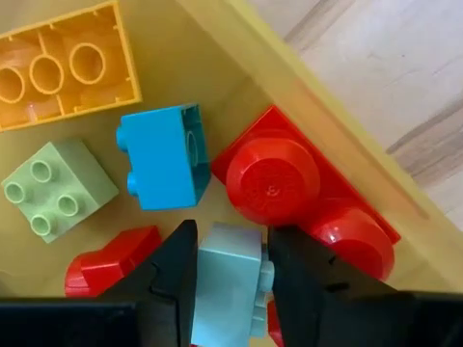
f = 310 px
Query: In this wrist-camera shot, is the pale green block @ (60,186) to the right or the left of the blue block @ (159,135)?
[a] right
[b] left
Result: b
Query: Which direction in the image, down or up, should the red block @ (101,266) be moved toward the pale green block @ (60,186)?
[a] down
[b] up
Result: b
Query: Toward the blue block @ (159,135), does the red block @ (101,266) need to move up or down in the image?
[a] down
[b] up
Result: b
